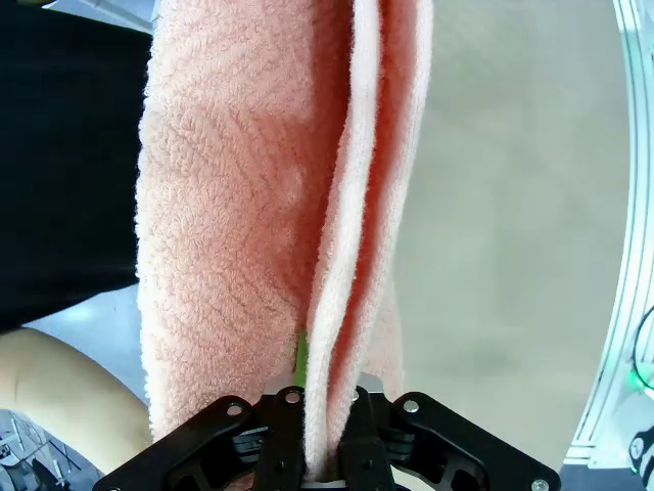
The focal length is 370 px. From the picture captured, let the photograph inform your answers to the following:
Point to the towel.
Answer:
(277,204)

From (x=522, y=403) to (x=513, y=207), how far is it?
0.28 metres

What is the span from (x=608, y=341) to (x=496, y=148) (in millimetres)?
423

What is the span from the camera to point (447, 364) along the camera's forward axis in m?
0.48

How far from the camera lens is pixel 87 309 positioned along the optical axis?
77.41 inches

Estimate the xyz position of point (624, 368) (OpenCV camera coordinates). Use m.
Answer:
(0.561, 0.220, 0.508)

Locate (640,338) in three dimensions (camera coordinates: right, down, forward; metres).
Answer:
(0.581, 0.160, 0.494)

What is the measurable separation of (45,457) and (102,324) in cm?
183.9

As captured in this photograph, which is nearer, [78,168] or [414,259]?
[78,168]

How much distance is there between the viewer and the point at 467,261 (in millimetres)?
461

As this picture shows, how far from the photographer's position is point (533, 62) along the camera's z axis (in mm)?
404

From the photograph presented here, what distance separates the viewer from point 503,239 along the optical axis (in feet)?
1.46

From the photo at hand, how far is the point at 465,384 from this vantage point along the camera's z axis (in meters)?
0.47

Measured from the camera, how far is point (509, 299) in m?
0.45

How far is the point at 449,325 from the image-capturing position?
476 mm

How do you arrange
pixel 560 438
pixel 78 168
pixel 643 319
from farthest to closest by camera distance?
pixel 643 319 > pixel 560 438 > pixel 78 168

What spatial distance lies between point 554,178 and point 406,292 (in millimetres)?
254

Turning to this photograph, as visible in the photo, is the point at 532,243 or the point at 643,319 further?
the point at 643,319
